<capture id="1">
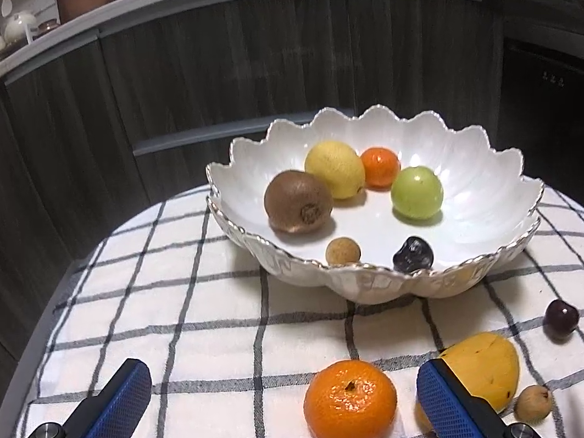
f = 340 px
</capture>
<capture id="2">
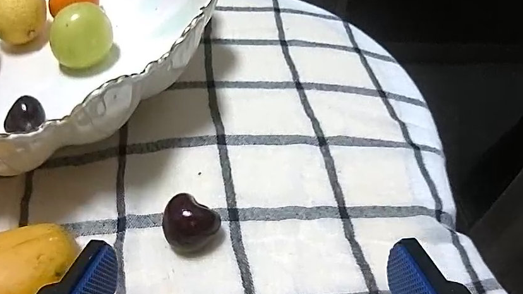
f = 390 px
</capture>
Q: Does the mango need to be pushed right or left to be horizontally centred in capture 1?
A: Left.
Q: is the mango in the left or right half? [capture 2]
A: Left.
